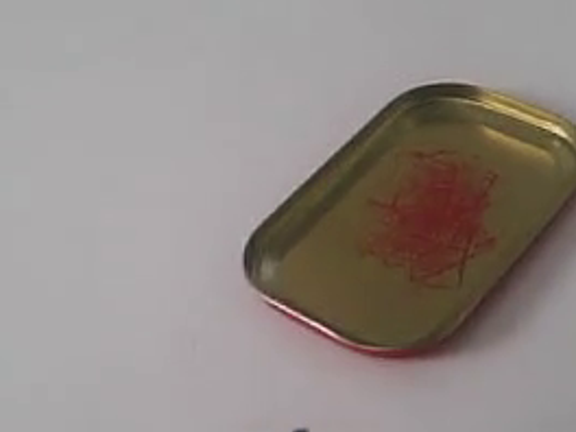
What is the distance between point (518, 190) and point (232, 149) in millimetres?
113

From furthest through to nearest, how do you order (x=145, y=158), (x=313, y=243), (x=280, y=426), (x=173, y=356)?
1. (x=145, y=158)
2. (x=313, y=243)
3. (x=173, y=356)
4. (x=280, y=426)

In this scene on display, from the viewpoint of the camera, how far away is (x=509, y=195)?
0.39m

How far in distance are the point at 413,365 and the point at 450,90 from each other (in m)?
0.14

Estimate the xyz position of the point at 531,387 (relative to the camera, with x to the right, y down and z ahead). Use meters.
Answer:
(0.074, 0.052, 0.328)

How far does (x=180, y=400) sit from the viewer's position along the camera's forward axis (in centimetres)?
33.8

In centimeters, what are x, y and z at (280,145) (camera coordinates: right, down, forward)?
(-0.3, -2.8, 42.8)

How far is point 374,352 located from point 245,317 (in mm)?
48

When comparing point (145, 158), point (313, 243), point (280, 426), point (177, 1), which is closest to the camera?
point (280, 426)

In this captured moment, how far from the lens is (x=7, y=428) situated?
337mm

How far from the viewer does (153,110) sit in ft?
1.49

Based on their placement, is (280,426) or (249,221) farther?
(249,221)

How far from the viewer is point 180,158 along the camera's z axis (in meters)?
0.43

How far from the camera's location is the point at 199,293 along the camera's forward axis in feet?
1.22

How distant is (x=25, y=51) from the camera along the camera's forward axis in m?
0.50

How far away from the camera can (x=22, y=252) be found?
0.40 meters

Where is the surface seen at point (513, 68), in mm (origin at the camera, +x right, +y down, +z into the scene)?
(94, -61, 450)

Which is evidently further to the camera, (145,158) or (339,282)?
(145,158)

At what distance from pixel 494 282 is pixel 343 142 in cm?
9.7

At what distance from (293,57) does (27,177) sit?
0.13 m

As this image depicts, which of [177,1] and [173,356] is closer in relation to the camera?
[173,356]

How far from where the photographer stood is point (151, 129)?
445 mm

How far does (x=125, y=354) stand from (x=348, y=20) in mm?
208
